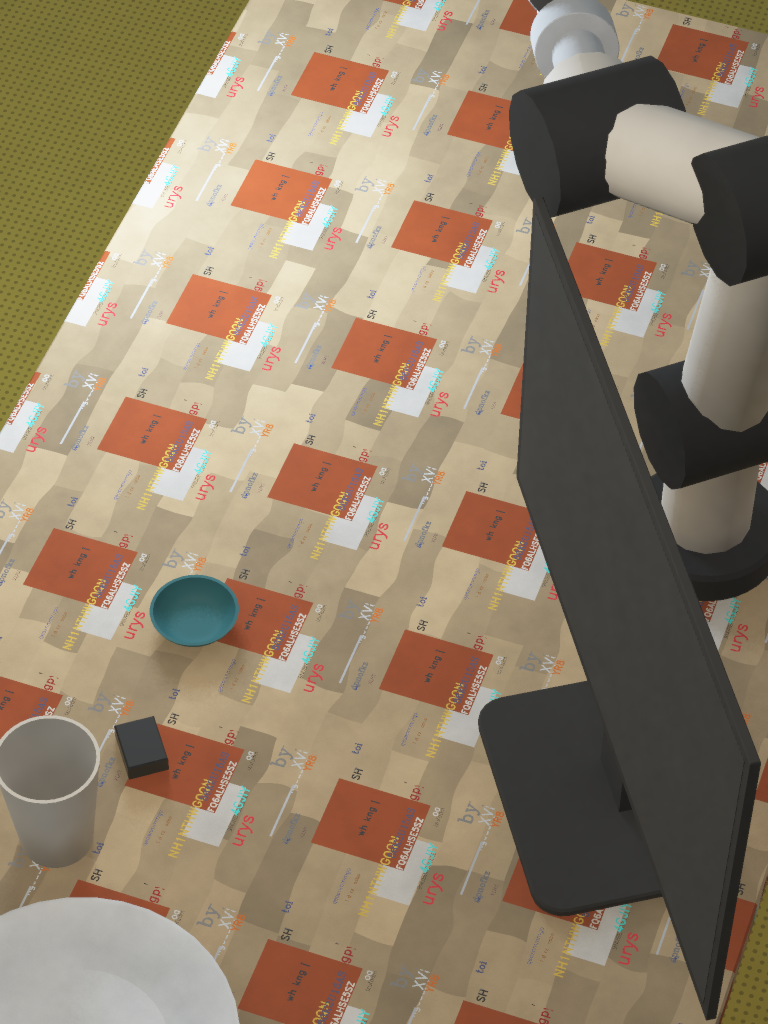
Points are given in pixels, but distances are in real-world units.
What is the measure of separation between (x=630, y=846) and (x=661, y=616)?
0.353 meters

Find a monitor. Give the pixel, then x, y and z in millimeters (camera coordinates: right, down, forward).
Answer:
(656, 687), at (204, 131, 2310)

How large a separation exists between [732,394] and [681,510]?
183 millimetres

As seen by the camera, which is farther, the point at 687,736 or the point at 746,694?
the point at 746,694

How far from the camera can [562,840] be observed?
2549mm

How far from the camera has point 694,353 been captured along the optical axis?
2.528 metres

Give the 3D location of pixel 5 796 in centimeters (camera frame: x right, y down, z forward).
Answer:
(-30.2, 22.7, 246.9)

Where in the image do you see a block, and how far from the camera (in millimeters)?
(141,747), 2596 millimeters

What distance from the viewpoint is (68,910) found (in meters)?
2.491

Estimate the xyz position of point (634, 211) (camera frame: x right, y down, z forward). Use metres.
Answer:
(0.245, -0.294, 3.024)

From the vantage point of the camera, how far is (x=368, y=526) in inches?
109.10

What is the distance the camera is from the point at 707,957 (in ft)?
7.562

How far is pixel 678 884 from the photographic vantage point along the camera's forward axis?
235.5 cm

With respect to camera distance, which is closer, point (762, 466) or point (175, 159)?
point (762, 466)

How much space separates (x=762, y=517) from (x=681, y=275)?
0.333m

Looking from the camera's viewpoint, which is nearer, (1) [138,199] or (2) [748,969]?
(1) [138,199]

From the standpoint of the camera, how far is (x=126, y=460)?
281.8 cm

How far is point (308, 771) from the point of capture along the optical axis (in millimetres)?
2603

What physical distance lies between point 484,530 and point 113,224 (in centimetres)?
135.9
